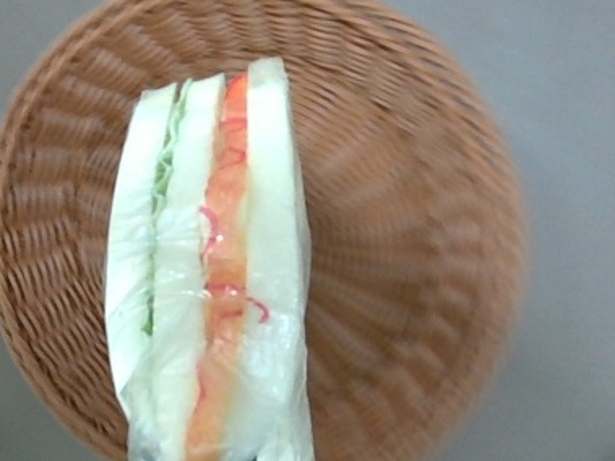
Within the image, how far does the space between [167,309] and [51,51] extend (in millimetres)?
235

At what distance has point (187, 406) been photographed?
129 mm

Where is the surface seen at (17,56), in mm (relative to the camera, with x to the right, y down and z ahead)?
(-182, -109, 380)

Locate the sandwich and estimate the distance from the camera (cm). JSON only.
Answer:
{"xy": [210, 314], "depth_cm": 13.9}

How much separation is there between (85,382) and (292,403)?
0.897ft

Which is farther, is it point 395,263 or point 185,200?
point 395,263

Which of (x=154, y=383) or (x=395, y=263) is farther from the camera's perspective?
(x=395, y=263)

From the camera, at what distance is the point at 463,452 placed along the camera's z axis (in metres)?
0.394

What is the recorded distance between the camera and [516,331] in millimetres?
379

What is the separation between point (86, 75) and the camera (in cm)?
33.8

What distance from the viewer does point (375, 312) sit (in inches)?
14.56

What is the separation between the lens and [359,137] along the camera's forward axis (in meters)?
0.354

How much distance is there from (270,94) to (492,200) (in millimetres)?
175

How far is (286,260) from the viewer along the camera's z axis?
14.6cm

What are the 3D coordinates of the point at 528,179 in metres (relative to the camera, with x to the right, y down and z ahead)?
(0.123, -0.028, 0.365)

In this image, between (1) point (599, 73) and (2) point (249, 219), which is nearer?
(2) point (249, 219)

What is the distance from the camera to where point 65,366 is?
36.6 cm

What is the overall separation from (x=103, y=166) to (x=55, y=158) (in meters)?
0.029
